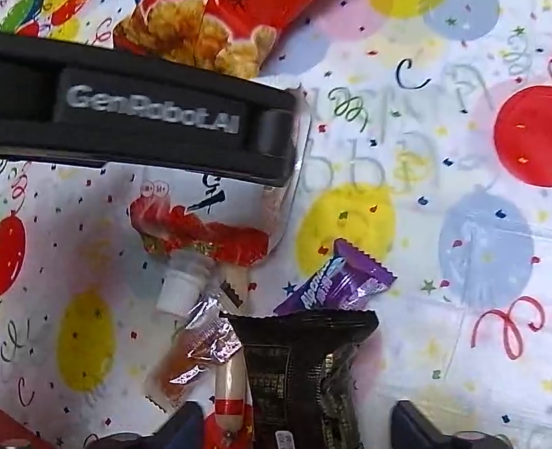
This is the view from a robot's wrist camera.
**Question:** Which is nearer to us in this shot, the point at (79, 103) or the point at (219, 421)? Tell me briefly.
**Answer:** Closer: the point at (79, 103)

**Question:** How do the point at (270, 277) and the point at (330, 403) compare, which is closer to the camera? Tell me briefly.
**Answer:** That's the point at (330, 403).

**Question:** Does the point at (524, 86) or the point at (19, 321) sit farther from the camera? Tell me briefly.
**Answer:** The point at (19, 321) is further.

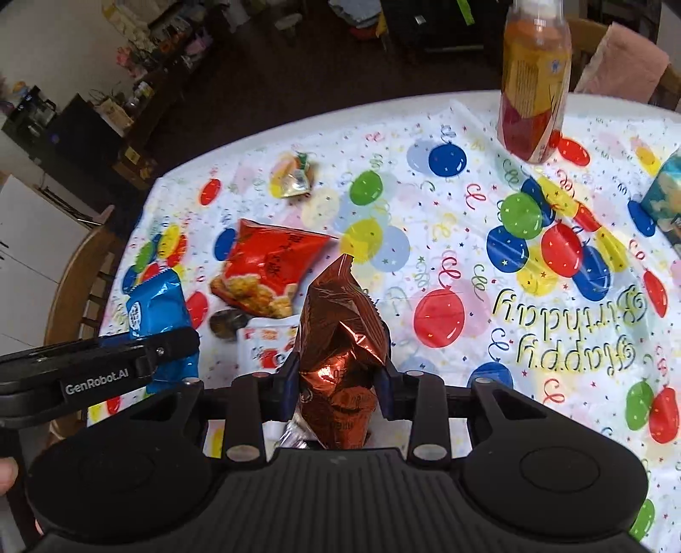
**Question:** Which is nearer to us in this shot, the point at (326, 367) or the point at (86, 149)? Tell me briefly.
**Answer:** Closer: the point at (326, 367)

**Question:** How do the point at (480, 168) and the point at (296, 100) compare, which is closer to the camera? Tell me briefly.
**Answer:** That's the point at (480, 168).

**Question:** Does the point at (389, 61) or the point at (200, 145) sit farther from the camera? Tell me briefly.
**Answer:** The point at (200, 145) is further.

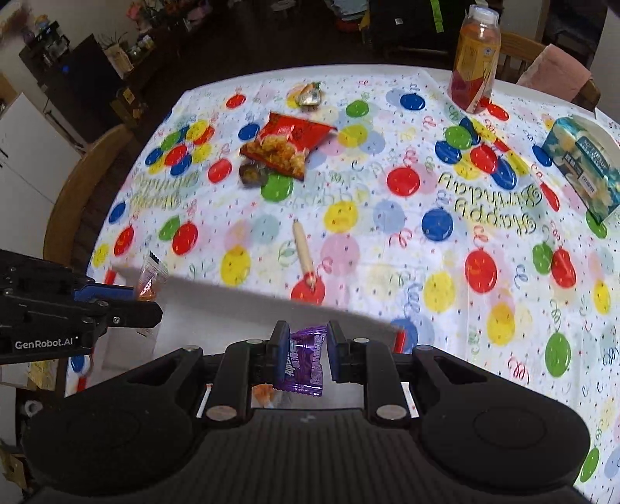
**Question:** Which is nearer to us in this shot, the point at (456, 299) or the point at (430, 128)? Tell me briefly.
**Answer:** Closer: the point at (456, 299)

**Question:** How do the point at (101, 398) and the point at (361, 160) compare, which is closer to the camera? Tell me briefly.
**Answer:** That's the point at (101, 398).

